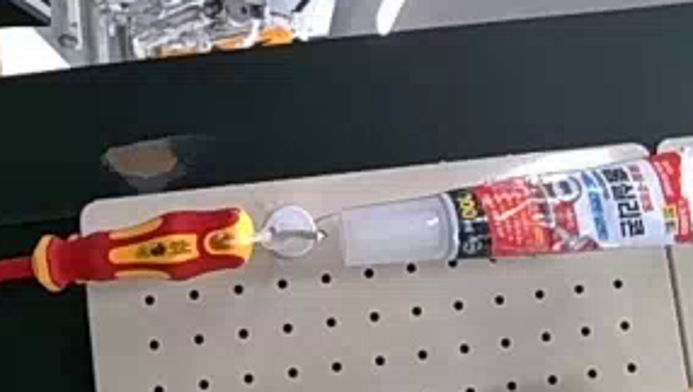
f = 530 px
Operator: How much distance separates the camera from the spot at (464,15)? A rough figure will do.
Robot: 3531 millimeters.
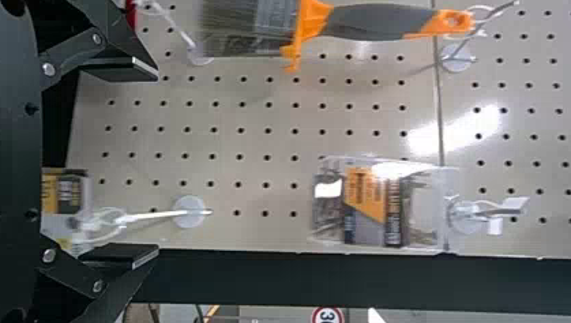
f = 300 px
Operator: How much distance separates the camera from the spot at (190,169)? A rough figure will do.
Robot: 313 millimeters.
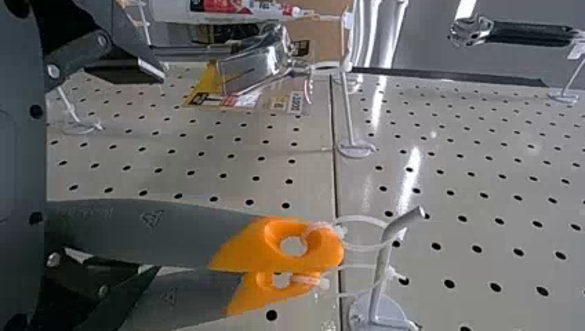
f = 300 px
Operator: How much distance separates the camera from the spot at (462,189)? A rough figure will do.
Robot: 263 millimeters.
